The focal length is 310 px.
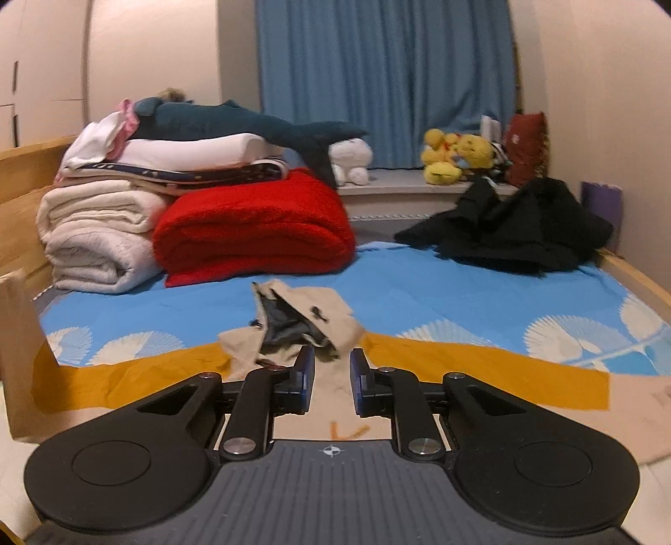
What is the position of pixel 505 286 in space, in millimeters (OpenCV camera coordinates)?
(424, 13, 687)

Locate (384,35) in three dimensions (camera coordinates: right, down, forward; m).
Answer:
(0.320, -1.496, 1.465)

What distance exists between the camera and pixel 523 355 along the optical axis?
1.440ft

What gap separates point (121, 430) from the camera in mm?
53

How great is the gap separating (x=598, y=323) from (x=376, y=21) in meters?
1.94

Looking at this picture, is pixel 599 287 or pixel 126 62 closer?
pixel 599 287

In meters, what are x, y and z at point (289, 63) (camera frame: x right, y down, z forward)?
(-0.253, -1.320, 1.562)

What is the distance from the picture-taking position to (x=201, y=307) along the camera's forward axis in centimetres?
72.1

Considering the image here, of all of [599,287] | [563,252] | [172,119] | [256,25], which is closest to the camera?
[599,287]

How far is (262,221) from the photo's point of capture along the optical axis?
75.3cm

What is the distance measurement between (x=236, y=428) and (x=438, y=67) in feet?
6.93

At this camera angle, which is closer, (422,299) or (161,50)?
(422,299)

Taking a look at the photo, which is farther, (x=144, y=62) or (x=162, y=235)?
(x=144, y=62)

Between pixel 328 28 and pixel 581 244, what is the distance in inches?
70.34

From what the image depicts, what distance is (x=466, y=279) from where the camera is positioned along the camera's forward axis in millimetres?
736

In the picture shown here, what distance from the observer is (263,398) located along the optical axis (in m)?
0.08

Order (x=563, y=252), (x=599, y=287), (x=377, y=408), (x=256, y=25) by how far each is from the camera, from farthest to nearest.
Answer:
(x=256, y=25) → (x=563, y=252) → (x=599, y=287) → (x=377, y=408)

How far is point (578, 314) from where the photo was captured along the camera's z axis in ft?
1.75

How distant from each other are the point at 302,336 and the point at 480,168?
1.16 meters

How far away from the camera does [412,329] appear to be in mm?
577

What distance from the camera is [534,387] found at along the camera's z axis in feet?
1.23

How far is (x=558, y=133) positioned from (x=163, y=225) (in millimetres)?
1572

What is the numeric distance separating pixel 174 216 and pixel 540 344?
900 millimetres
